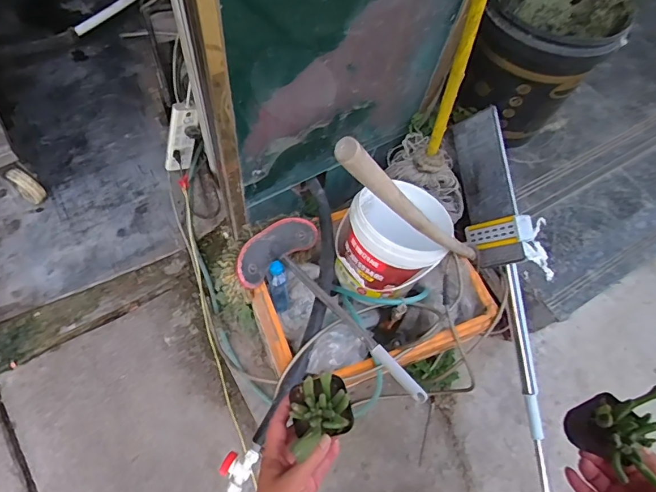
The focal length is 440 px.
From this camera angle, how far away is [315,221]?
120.0 centimetres

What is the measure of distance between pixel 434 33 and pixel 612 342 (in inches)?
46.44

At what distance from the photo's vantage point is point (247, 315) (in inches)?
51.99

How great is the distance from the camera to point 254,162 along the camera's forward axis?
110.7cm

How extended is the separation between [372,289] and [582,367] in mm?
892

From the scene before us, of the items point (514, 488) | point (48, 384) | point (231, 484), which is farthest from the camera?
point (514, 488)

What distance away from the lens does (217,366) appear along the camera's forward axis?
1309 mm

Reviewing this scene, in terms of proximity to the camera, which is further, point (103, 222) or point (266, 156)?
point (103, 222)

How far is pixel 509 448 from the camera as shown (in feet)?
4.556

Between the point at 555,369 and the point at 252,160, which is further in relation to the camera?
the point at 555,369

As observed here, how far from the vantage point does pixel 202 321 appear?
1.335 m

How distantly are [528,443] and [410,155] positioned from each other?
95.9cm

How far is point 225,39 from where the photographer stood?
74.2 cm

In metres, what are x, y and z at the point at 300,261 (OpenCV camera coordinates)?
(-0.083, 0.047, 1.282)

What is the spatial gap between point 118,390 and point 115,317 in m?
0.216

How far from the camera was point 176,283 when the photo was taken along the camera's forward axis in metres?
1.376

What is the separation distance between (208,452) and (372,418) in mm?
498

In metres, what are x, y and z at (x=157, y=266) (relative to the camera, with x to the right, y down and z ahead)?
(-0.552, 0.068, 1.390)

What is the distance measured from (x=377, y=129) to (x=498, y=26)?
0.434 metres

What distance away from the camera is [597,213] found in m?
1.526

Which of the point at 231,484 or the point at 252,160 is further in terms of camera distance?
the point at 252,160

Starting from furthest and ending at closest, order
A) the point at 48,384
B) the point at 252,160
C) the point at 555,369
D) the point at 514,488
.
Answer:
the point at 555,369 → the point at 514,488 → the point at 48,384 → the point at 252,160

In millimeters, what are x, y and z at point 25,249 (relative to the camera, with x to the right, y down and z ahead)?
(-917, 10, 1284)
